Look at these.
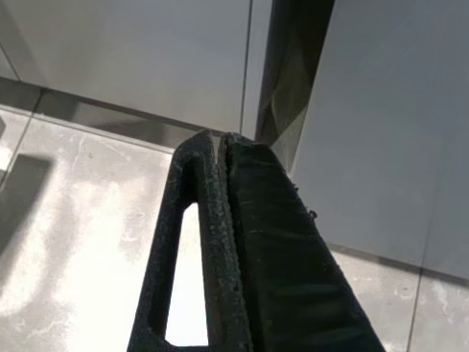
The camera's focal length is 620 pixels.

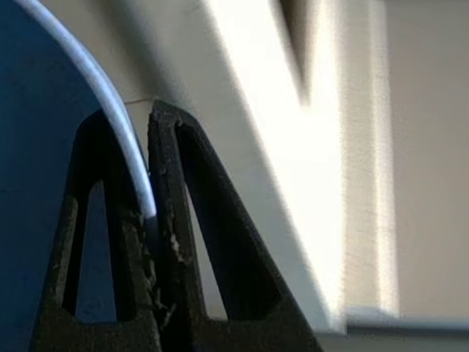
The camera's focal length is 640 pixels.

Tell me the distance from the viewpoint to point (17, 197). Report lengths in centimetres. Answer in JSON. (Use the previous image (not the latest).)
{"answer_cm": 86.2}
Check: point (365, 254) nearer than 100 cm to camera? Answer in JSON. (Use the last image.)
{"answer": true}
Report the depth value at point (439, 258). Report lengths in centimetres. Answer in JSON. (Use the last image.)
{"answer_cm": 60.8}
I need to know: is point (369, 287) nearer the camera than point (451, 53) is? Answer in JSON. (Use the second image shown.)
{"answer": true}
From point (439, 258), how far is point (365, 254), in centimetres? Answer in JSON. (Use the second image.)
{"answer_cm": 6.0}
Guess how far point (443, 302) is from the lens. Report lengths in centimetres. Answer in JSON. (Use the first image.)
{"answer_cm": 87.1}
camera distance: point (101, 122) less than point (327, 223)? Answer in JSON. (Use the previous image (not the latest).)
{"answer": false}
